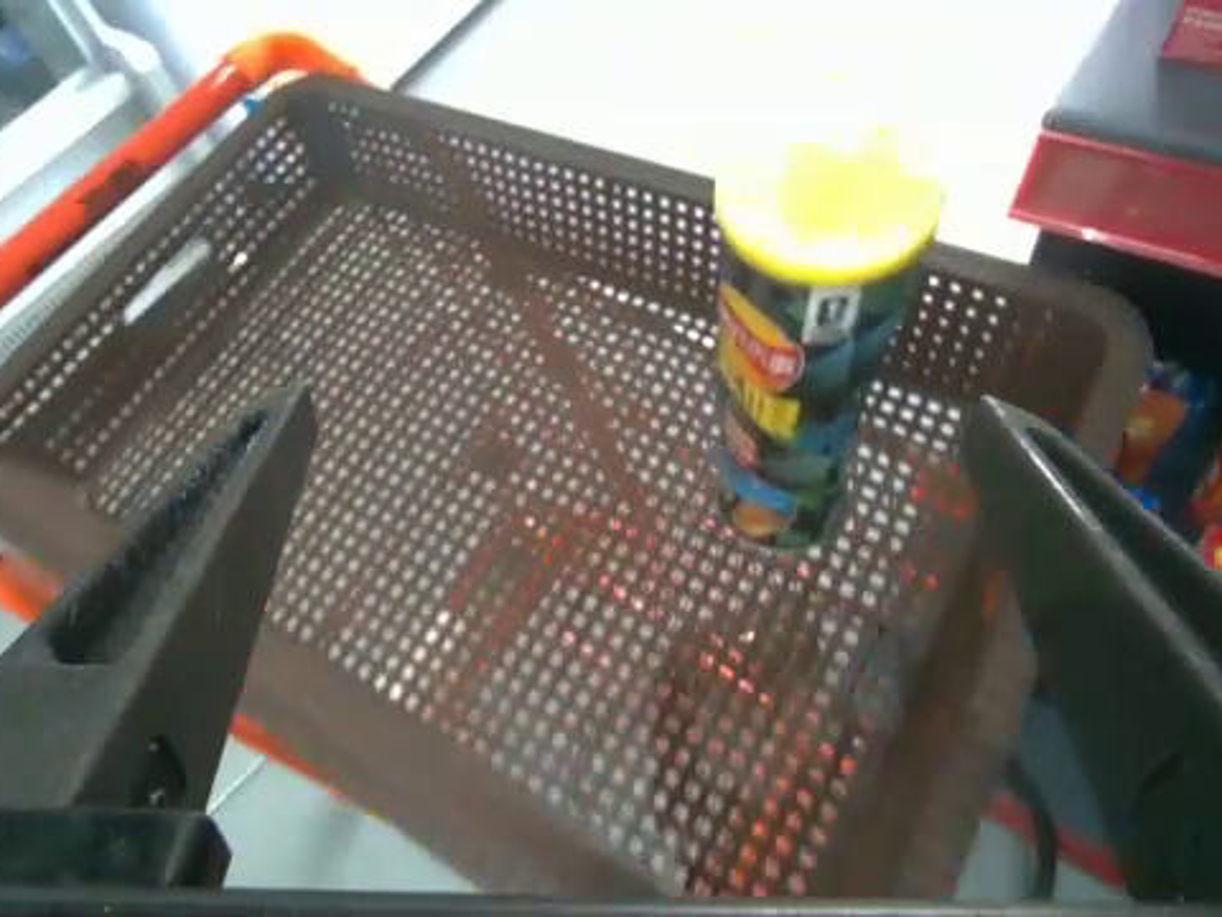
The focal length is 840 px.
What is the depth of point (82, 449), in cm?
49.3
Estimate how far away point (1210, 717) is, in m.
0.075
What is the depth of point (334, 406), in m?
0.511
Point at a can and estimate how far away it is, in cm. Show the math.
Location: (803, 355)
Endpoints: (716, 341), (892, 341)
Size in the image = 892 - 716 = 176 px
Physical size ≈ 6.2 cm
Distance = focal length * physical size / size in the image = 840 * 6.2 / 176 = 29.6 cm
